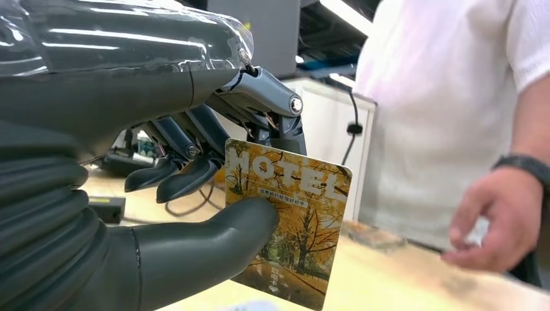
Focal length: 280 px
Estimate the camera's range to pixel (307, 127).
18.3 in or so.

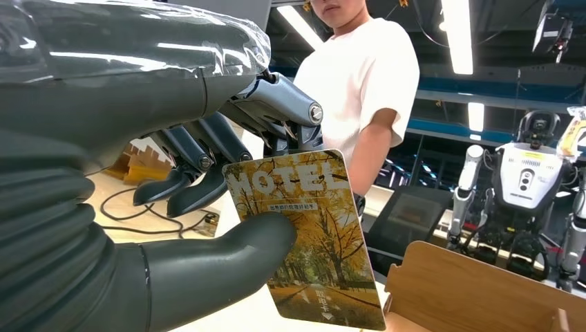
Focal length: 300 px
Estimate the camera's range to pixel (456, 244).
76.4 in or so.

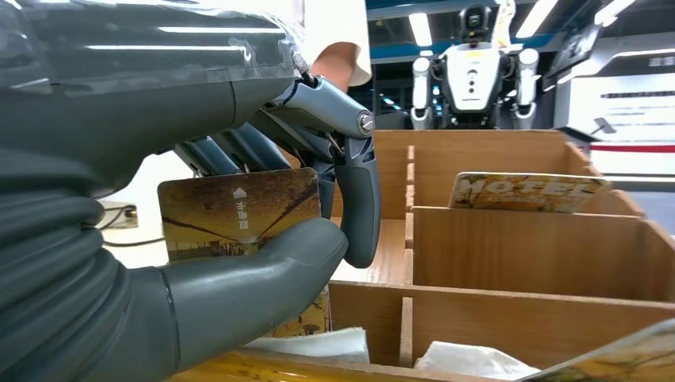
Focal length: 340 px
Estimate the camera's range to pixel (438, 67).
80.2 in or so.

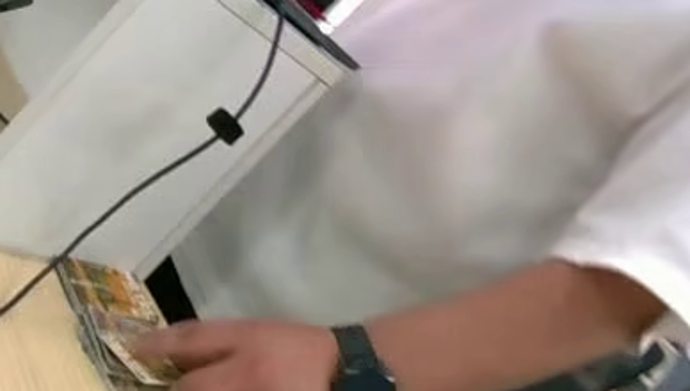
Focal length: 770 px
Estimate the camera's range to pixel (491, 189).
25.1 in or so.

